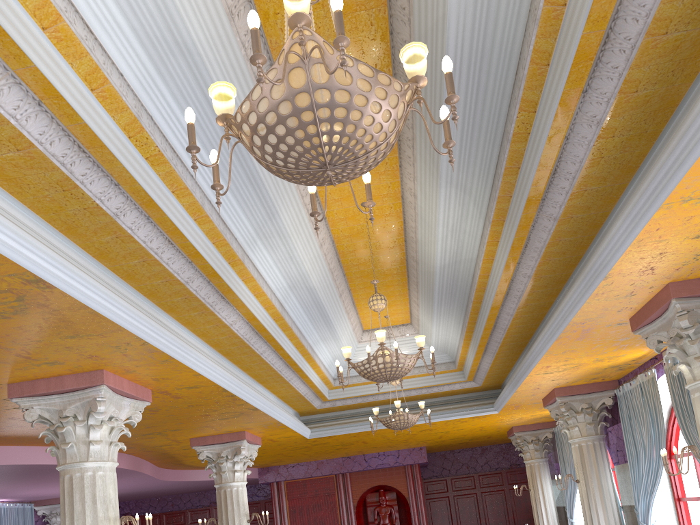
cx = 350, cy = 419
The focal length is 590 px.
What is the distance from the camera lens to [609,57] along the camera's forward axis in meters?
3.29

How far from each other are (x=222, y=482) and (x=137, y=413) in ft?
13.8

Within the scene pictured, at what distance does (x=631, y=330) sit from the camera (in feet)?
22.4

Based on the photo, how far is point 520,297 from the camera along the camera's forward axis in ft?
22.7

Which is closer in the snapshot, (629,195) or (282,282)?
(629,195)

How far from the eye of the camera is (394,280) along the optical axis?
29.2 ft

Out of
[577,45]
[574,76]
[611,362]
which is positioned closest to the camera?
[577,45]

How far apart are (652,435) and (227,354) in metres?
6.18

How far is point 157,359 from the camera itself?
576cm

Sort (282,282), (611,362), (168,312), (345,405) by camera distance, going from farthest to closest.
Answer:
(345,405) → (611,362) → (282,282) → (168,312)

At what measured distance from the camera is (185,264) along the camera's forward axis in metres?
5.21

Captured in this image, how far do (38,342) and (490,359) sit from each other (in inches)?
276

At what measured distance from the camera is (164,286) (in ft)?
17.8

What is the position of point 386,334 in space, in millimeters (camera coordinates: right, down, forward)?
(694, -1619, 11111)

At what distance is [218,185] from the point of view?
2.53 m

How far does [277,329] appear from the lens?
25.5ft

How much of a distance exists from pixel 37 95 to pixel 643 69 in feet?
11.0

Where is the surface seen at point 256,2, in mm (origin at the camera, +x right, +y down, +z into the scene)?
(-628, -2789, 3911)

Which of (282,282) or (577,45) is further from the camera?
(282,282)

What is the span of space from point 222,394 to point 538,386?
205 inches

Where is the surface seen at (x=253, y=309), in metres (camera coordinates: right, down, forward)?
(-1.10, -1.26, 6.66)

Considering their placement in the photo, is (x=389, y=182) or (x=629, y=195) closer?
(x=629, y=195)

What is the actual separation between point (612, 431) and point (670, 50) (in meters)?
8.29
